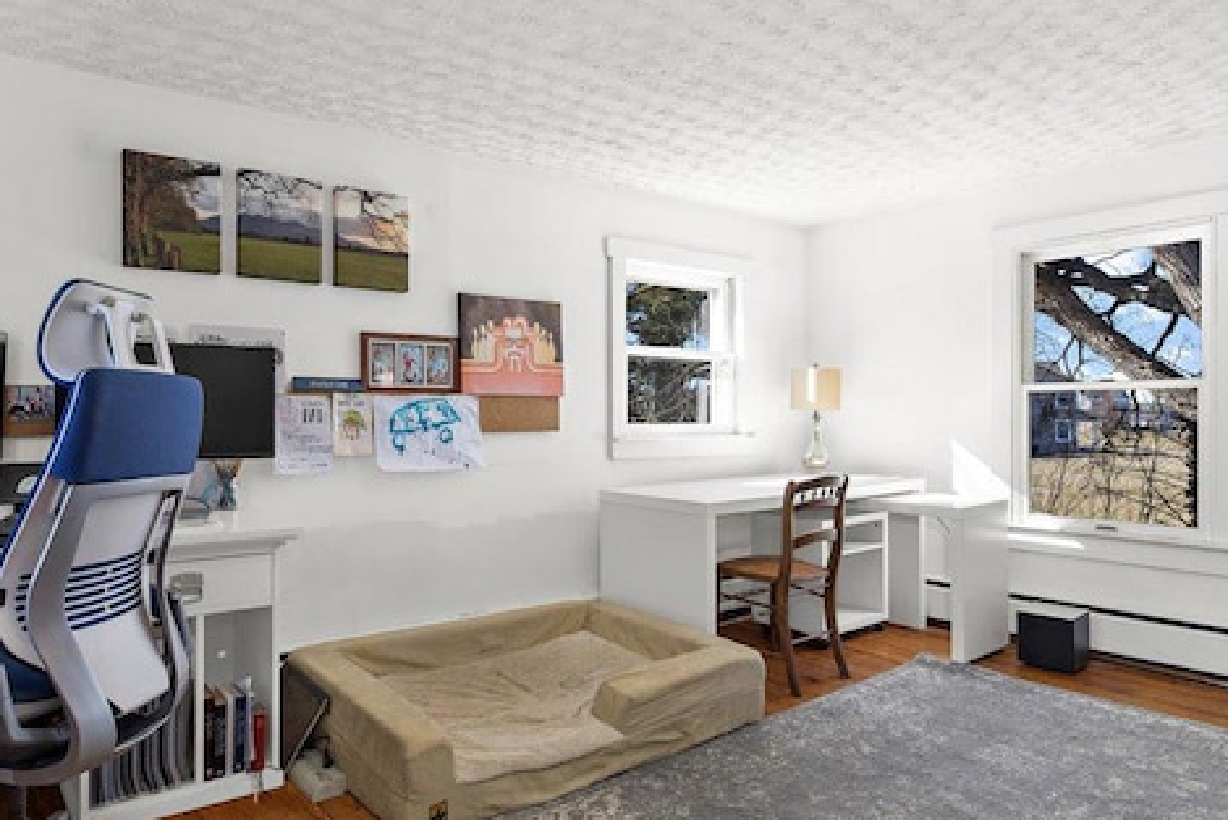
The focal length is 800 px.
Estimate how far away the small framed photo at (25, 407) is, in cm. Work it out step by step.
Endpoints: (29, 383), (29, 437)
True size ~ 17.5 cm
Apparent size = 437 - 383 = 54 px
Distance = focal length * true size / apparent size = 800 * 17.5 / 54 = 259.3 cm
